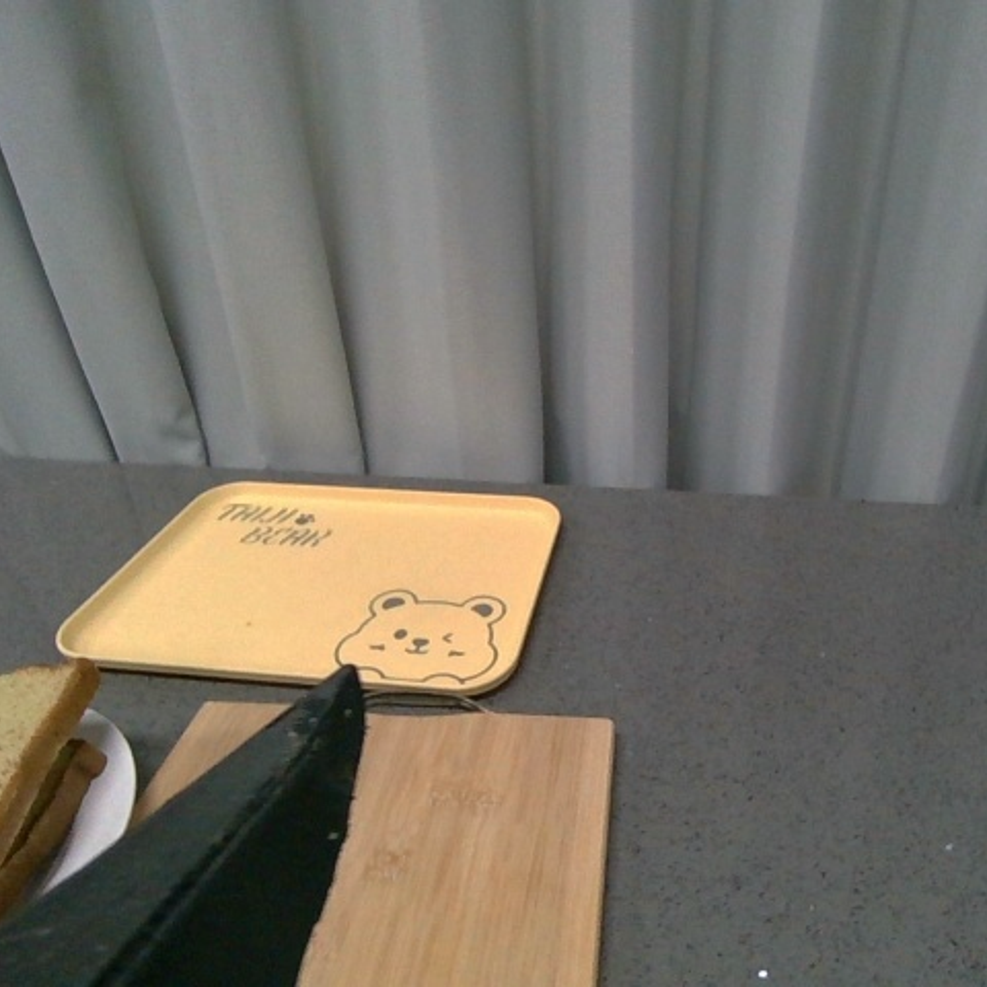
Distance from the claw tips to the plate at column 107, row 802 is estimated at 41.7 cm.
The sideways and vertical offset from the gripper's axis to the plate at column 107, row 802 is 25.8 cm left and 26.1 cm down.
